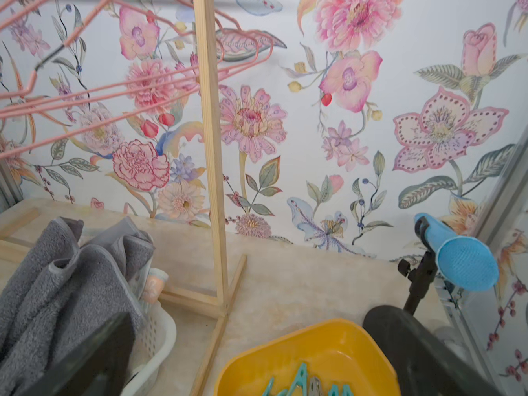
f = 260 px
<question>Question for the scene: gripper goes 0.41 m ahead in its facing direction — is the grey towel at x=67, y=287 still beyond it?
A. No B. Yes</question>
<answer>A</answer>
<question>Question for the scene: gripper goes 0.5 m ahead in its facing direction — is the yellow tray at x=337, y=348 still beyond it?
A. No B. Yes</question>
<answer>A</answer>
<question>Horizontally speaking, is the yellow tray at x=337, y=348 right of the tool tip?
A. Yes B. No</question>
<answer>A</answer>
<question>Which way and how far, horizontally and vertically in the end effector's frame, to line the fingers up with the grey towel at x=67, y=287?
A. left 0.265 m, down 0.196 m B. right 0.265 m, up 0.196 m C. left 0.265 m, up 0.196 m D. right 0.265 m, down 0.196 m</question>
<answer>A</answer>
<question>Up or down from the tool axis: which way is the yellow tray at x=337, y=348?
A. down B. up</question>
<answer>A</answer>
